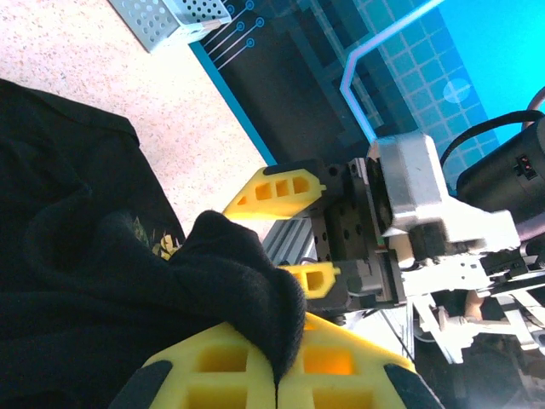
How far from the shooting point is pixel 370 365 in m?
0.062

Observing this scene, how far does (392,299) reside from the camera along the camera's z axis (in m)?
0.194

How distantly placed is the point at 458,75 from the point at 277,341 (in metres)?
0.664

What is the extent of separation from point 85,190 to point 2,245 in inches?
3.28

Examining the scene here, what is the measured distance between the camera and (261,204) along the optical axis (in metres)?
0.207

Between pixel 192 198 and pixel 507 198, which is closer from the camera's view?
pixel 507 198

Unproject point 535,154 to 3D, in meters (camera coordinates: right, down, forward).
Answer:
(0.138, -0.026, 0.173)

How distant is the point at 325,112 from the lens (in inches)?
27.33

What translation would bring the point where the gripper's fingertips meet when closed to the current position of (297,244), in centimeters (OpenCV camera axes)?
(5.2, 5.0, 60.4)

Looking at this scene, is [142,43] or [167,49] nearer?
[142,43]

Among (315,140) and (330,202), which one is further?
(315,140)

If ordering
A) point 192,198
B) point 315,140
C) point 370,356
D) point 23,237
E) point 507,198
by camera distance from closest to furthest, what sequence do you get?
point 370,356
point 507,198
point 23,237
point 192,198
point 315,140

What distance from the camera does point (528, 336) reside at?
0.722 m

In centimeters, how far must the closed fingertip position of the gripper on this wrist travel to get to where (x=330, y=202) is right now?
13.9

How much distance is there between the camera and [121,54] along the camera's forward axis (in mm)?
495

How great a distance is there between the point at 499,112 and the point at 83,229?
2.226 ft

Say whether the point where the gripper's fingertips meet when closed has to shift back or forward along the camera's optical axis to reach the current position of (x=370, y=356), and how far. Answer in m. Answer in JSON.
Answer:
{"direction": "back", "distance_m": 0.029}

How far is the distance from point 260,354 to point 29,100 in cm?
39.6

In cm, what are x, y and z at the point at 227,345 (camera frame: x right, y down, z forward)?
(-0.9, 3.0, 7.0)

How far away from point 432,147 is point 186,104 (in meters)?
0.503

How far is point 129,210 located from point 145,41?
1.026ft

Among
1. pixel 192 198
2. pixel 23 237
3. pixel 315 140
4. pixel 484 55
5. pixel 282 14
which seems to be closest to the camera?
pixel 23 237

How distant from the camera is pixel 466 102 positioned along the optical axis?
1.967 ft

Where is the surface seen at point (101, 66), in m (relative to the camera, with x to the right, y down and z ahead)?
(-0.237, -0.190, 0.455)

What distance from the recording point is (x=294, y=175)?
208 millimetres

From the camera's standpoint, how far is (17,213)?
0.281 meters

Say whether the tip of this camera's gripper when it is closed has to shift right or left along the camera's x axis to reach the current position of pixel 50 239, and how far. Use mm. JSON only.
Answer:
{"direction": "left", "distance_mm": 194}
